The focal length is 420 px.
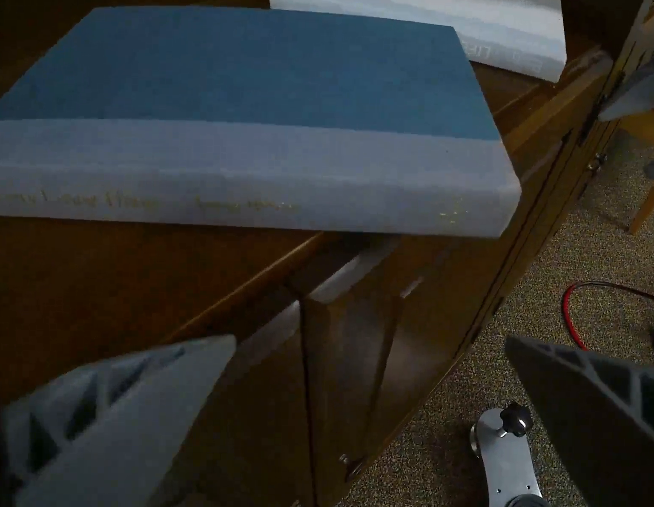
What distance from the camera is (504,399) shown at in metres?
0.90

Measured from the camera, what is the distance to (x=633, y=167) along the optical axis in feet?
4.83

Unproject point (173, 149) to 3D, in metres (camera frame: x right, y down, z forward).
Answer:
(-0.061, -0.040, 0.162)

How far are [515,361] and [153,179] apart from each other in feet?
0.46

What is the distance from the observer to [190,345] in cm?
9.6

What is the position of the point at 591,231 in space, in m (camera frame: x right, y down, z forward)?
(0.859, -0.066, 1.240)

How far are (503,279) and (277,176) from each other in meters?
0.56

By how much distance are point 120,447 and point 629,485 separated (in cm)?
8.8

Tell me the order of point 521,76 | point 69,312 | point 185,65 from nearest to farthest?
point 69,312 < point 185,65 < point 521,76

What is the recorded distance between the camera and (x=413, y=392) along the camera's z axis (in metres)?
0.58

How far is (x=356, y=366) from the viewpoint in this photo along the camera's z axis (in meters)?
0.26

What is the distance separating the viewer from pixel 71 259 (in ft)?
0.54

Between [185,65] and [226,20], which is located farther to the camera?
[226,20]

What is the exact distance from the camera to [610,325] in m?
1.02

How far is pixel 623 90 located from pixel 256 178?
0.829ft

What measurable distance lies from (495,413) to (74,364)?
81.6 centimetres

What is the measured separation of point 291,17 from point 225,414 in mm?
229

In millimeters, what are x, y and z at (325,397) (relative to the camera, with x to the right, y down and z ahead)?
(-1, 88, 251)

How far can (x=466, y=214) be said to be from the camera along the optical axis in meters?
0.16

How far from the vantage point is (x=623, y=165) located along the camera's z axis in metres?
1.48

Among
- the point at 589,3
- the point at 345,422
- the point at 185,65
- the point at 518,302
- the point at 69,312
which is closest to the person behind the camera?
the point at 69,312

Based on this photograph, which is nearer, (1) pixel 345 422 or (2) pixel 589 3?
(1) pixel 345 422

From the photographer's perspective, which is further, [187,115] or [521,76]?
[521,76]
